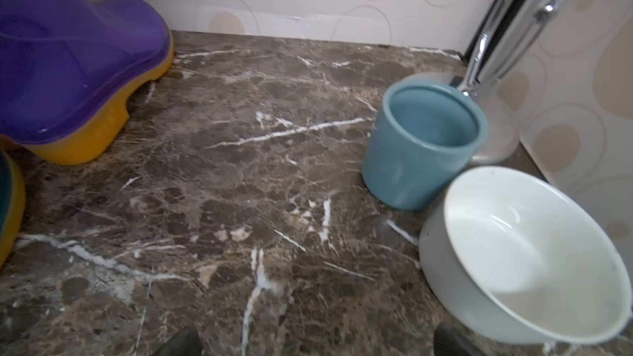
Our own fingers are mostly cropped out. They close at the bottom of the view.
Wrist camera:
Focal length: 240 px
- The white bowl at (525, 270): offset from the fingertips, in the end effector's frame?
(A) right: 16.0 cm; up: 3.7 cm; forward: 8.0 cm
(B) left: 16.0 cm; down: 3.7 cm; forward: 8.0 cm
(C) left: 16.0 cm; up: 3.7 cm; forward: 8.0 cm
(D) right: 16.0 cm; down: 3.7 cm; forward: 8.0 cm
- D
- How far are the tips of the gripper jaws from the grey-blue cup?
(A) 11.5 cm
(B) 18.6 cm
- B
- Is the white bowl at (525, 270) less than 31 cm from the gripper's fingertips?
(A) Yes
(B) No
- A
